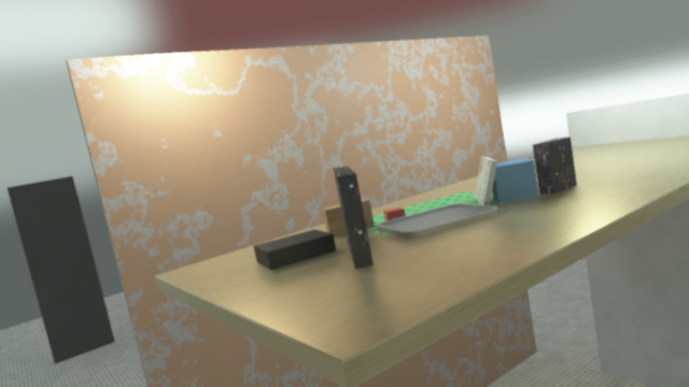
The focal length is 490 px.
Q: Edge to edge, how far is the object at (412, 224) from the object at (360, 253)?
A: 41 mm
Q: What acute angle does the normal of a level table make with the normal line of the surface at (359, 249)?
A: 90°
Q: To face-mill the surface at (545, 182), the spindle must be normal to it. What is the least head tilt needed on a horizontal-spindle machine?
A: 0°
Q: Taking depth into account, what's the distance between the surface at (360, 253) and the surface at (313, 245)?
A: 146 mm
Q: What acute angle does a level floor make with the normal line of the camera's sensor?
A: 6°
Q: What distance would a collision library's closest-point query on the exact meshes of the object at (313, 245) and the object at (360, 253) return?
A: 23 mm
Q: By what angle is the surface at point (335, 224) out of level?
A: 90°
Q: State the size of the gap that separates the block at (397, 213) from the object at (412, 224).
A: 14 mm
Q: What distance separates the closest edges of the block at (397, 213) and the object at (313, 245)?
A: 168 mm
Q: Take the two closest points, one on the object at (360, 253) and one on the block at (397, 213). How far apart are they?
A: 103 mm
